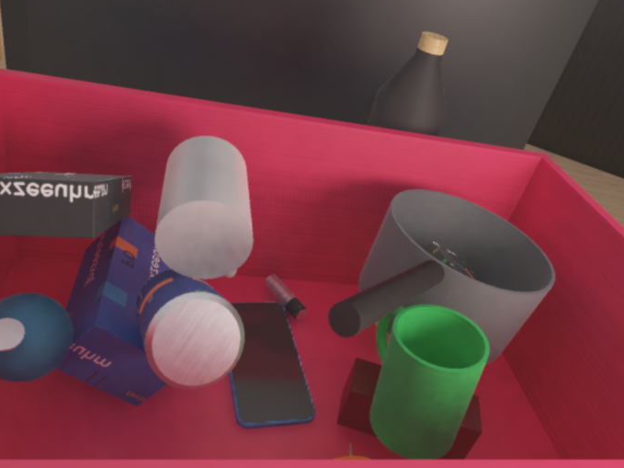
The box located at [112, 313] and the ball located at [36, 343] sit about seven centimetres from each other.
Seen from the camera, the mug located at [421, 389] lies at a depth of thirty-nine centimetres.
Taking depth into account, the mug located at [421, 389] and the spot at [167, 296] are twenty centimetres apart.
